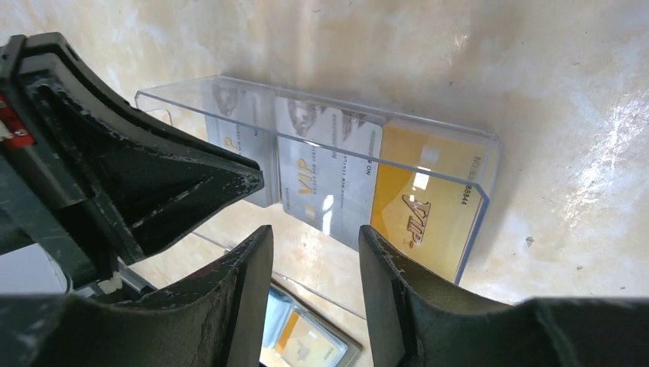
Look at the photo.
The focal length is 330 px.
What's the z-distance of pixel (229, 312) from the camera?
7.7 centimetres.
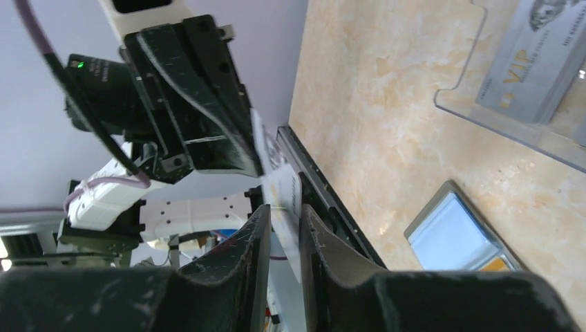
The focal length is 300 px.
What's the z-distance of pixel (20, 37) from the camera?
58.0 centimetres.
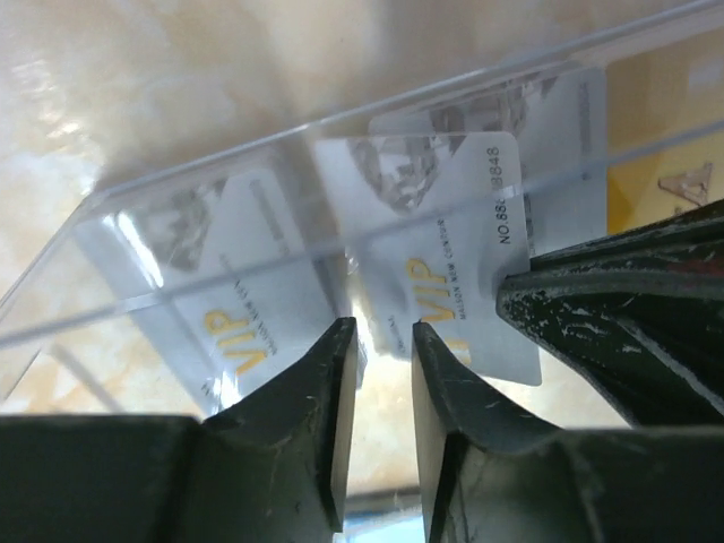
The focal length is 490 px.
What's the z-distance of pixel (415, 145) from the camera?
12.1 centimetres.
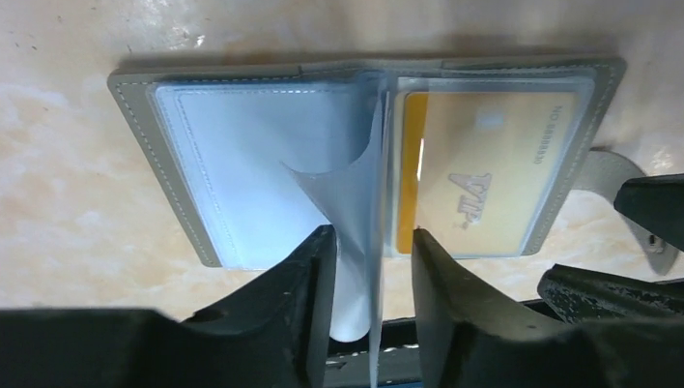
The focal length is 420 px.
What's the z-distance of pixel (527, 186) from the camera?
15.4 centimetres.
